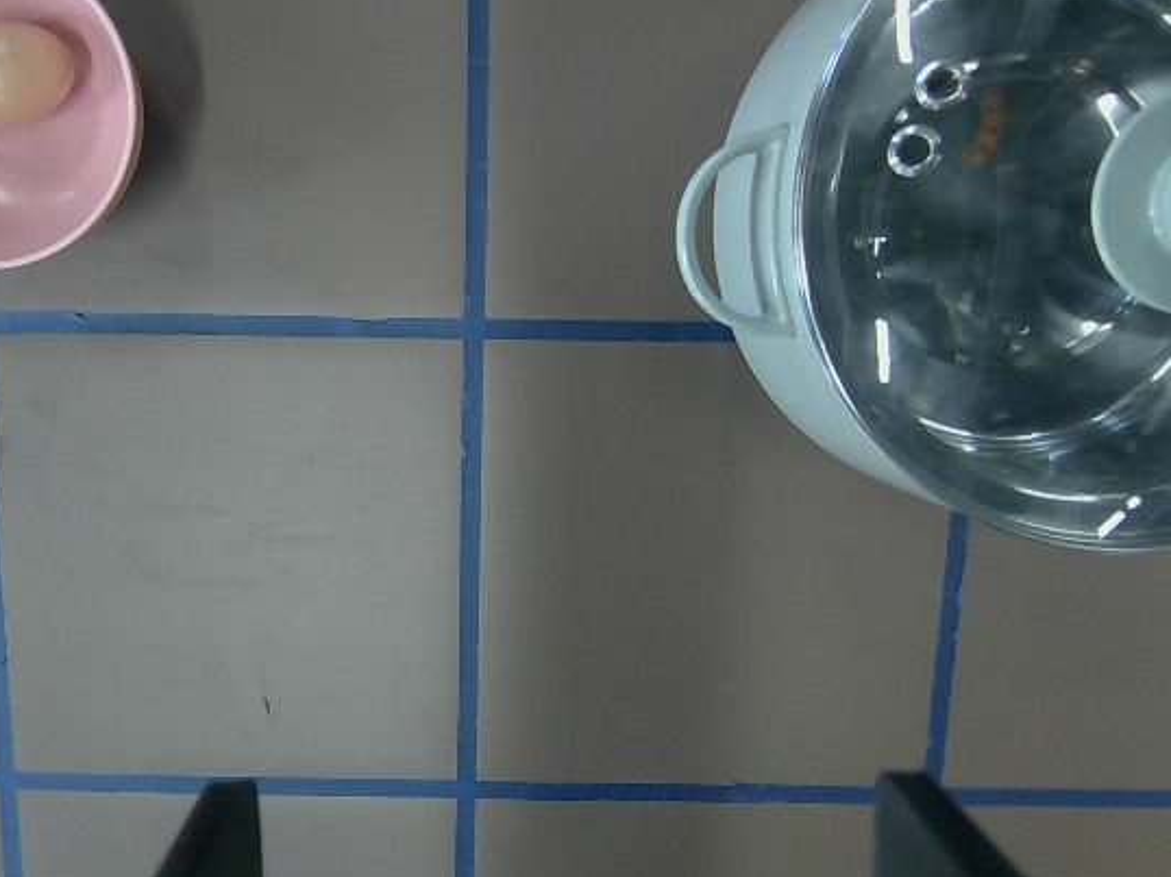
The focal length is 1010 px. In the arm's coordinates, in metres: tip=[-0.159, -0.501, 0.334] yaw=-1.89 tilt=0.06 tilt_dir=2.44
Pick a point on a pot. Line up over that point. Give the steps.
Pot: at (756, 240)
Where the gripper would land: (521, 446)
Error right in the image ≈ 0.084 m
Error up in the image ≈ 0.094 m
Image right, in the arm's axes = (cos(yaw), sin(yaw)) = (cos(-1.89), sin(-1.89)) = (-0.314, -0.949)
Image up, in the arm's axes = (-sin(yaw), cos(yaw)) = (0.949, -0.314)
Move = error right · image right + error up · image up = 0.084 · (-0.314, -0.949) + 0.094 · (0.949, -0.314) = (0.063, -0.109) m
New position = tip + move = (-0.159, -0.501) + (0.063, -0.109) = (-0.096, -0.610) m
Length of the move = √(0.063² + (-0.109)²) = 0.126 m
Lined up before moving (within 0.02 m)? 0.126 ≥ 0.02, so no
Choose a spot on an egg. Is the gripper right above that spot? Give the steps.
Egg: at (5, 70)
Where the gripper would land: (521, 446)
Error right in the image ≈ -0.223 m
Error up in the image ≈ 0.173 m
Image right, in the arm's axes = (cos(yaw), sin(yaw)) = (cos(-1.89), sin(-1.89)) = (-0.314, -0.949)
Image up, in the arm's axes = (-sin(yaw), cos(yaw)) = (0.949, -0.314)
Move = error right · image right + error up · image up = -0.223 · (-0.314, -0.949) + 0.173 · (0.949, -0.314) = (0.234, 0.157) m
New position = tip + move = (-0.159, -0.501) + (0.234, 0.157) = (0.075, -0.344) m
Length of the move = √(0.234² + 0.157²) = 0.282 m
Lined up (within 0.02 m)? 0.282 ≥ 0.02, so no
